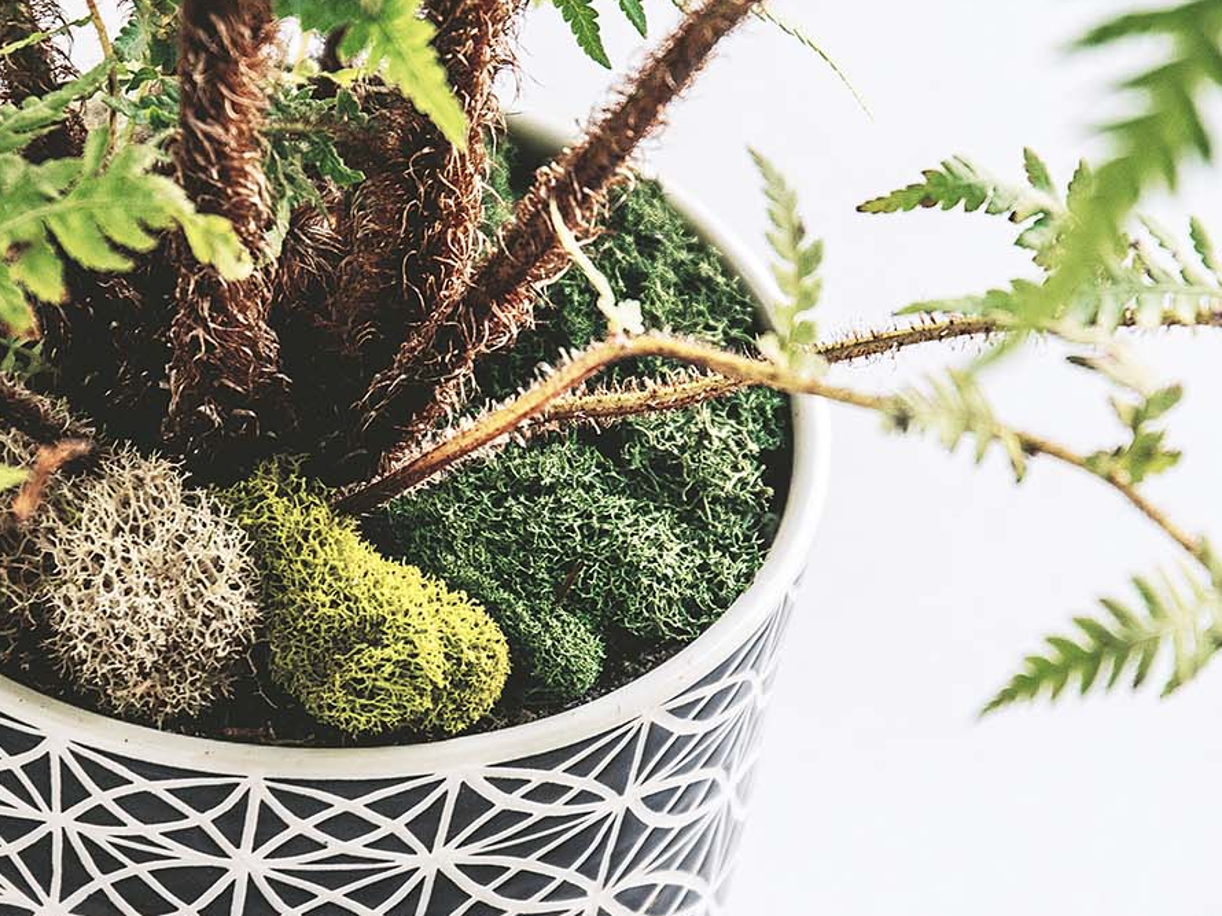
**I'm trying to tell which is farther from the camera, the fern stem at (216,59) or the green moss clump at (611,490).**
the green moss clump

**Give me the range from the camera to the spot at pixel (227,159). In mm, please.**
360 mm

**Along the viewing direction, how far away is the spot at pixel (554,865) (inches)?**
15.3 in

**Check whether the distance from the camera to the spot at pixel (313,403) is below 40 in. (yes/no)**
yes

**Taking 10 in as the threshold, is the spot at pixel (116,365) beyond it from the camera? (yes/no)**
yes

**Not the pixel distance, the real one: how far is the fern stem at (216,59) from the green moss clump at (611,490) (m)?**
0.118 m

